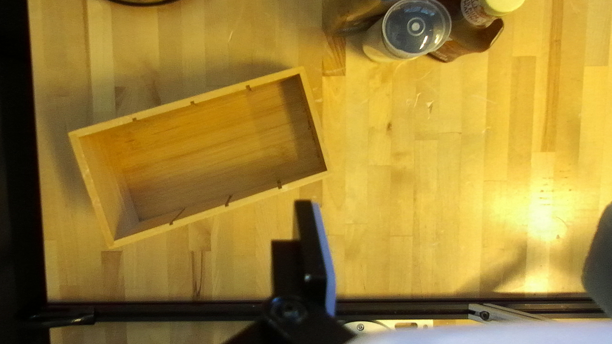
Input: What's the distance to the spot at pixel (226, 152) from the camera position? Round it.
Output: Looks like 0.59 metres.
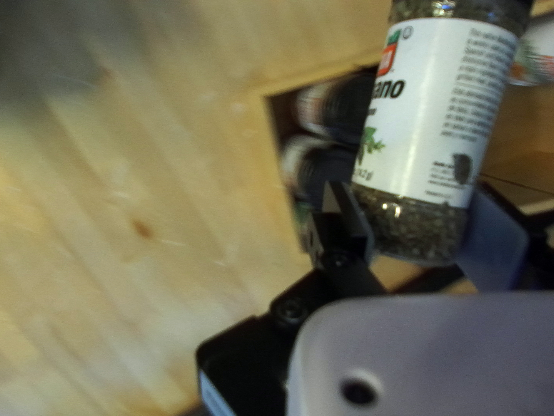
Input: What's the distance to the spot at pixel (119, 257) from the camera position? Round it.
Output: Looks like 0.37 metres.
